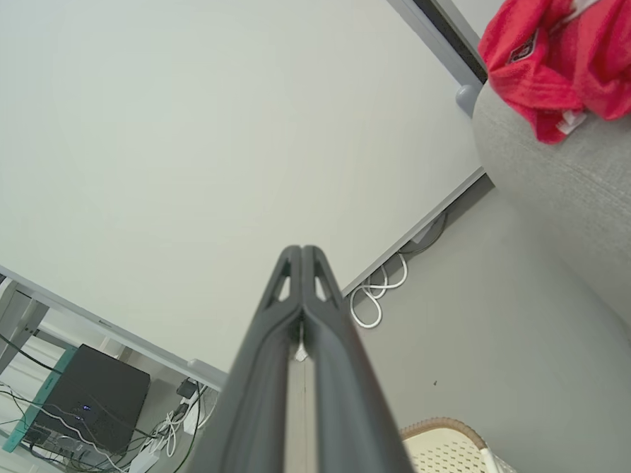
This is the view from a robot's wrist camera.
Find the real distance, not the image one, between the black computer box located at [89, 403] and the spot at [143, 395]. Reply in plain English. The actual distance between the black computer box located at [89, 403] and the spot at [143, 395] is close to 364 mm.
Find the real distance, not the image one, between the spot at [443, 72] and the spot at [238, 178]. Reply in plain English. The actual distance between the spot at [443, 72] and the spot at [238, 178] is close to 448 mm.
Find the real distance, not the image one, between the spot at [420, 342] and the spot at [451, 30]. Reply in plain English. The actual distance between the spot at [420, 342] and the spot at [451, 30] is close to 598 mm.
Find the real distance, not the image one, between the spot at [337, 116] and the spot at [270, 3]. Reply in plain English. The actual distance between the spot at [337, 116] and the spot at [270, 3] is close to 221 mm.
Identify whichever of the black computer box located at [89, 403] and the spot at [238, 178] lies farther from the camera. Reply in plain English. Of the black computer box located at [89, 403] and the spot at [238, 178], the camera is farther from the black computer box located at [89, 403].
